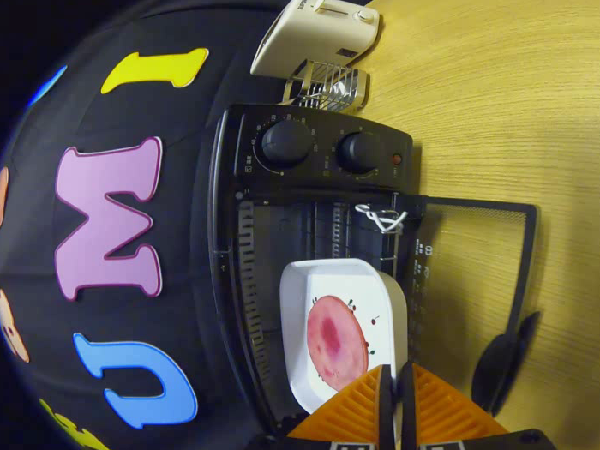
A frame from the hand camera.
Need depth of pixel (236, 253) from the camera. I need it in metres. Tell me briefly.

Estimated at 0.192 m.

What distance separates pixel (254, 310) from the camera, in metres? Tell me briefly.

Roughly 0.207 m.

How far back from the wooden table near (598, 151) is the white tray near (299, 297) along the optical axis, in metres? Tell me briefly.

Roughly 0.147 m farther from the camera.

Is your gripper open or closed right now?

Closed, or nearly so

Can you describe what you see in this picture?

My orange-fingered gripper is at a white dish holding a pink oval item inside an open black toaster oven, with a toaster, a wire rack and a dark utensil nearby on a wood-grain surface and colourful letters on a black cloth.

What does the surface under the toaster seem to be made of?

It seems to be made of light wood, or something with a wood-grain finish.

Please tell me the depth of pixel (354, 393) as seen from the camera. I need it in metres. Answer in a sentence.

Pixel (354, 393) sits about 0.102 m away.

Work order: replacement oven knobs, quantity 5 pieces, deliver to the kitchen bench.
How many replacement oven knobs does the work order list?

The work order lists 5 pieces.

